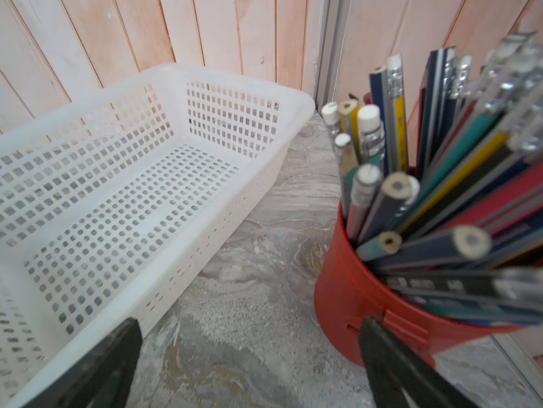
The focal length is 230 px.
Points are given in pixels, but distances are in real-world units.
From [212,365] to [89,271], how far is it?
16.3cm

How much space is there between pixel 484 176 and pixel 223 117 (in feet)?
0.967

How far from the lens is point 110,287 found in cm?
21.8

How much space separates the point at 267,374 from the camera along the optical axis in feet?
0.601

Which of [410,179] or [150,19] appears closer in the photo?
[410,179]

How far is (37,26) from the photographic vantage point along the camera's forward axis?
12.50 inches

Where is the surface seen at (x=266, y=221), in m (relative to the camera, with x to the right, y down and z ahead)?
(-0.007, 0.019, 0.273)

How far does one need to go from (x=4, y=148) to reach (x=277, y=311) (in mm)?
318

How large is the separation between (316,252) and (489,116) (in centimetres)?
18.0

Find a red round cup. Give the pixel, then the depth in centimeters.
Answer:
(362, 289), 12.7 centimeters

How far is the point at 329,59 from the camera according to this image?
42.9cm

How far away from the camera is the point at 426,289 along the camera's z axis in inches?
3.37

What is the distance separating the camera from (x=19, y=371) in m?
0.146

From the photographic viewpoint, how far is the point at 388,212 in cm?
7.7

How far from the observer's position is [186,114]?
349 mm

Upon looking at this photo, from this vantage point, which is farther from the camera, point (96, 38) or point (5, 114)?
point (5, 114)

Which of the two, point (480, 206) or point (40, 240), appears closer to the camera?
point (480, 206)

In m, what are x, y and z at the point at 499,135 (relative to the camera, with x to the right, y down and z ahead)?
(0.077, -0.022, 0.085)
